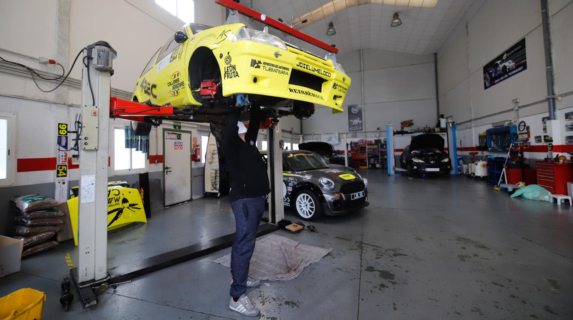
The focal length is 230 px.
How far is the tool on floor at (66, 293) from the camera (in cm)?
177.5
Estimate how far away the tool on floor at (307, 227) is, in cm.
339.6
